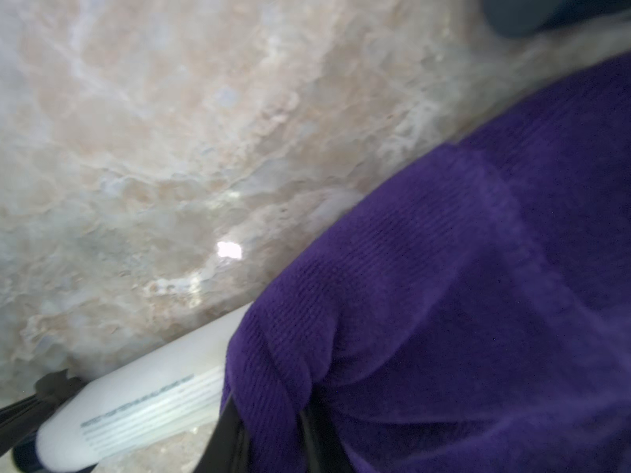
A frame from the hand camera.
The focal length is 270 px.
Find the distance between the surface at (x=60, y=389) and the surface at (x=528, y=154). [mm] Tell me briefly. Estimated: 197 mm.
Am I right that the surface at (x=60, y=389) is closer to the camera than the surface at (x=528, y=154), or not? No
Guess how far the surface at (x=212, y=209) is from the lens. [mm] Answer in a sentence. Its depth is about 91 mm.
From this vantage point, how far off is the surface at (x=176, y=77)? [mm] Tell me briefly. Looks like 75 mm.
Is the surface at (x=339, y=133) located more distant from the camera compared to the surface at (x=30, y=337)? No
